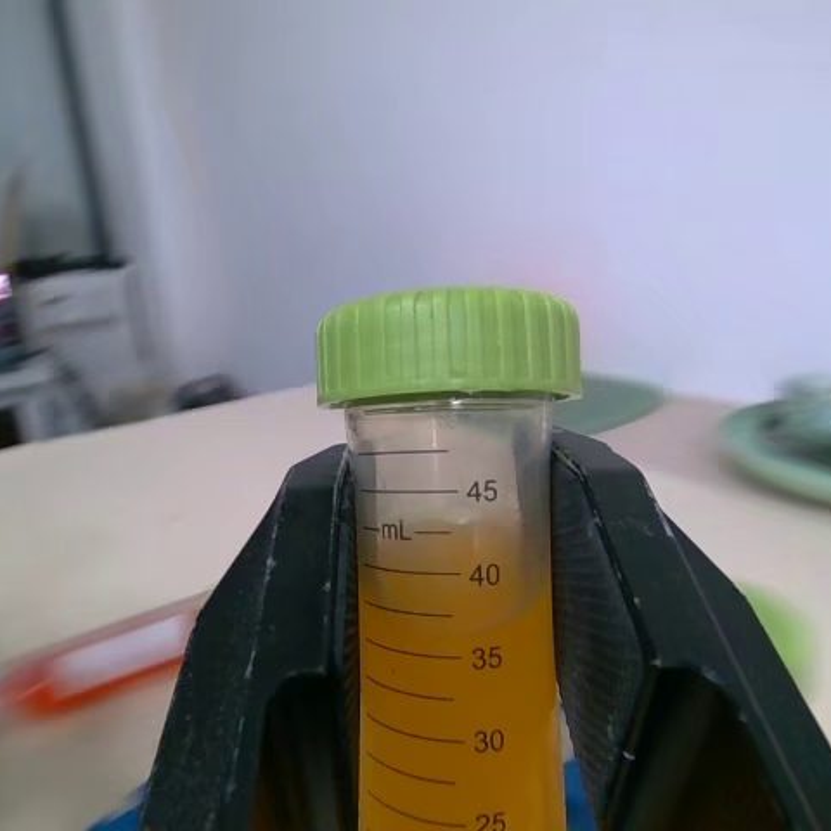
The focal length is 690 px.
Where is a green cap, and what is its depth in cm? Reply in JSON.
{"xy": [449, 347], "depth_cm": 7.9}
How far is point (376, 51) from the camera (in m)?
0.866
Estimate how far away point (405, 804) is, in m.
0.085
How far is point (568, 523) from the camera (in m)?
0.082
